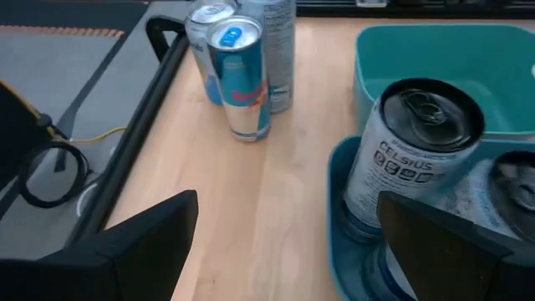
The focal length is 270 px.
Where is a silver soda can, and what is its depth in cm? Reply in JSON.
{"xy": [424, 129], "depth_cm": 14.1}
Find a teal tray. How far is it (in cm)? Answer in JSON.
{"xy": [348, 253], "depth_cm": 25.3}
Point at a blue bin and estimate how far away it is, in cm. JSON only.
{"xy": [474, 55], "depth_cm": 34.5}
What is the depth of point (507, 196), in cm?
11.8
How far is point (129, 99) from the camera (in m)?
1.608
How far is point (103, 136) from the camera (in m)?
1.449
